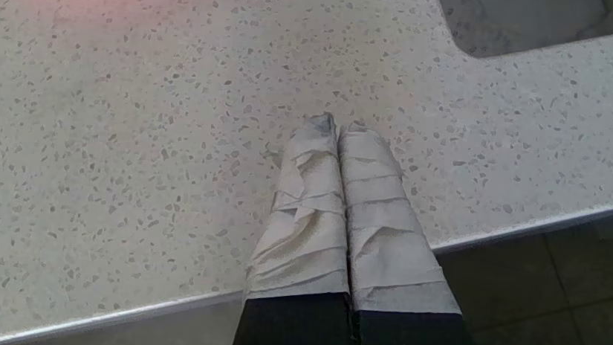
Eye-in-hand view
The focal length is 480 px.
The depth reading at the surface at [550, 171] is 27.4 centimetres.
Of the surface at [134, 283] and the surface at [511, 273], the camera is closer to the surface at [134, 283].
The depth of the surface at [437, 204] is 26.6 centimetres.
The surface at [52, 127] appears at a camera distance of 26.7 centimetres.
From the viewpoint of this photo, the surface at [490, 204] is 26.7 centimetres away.
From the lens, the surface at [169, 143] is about 26.9 centimetres away.
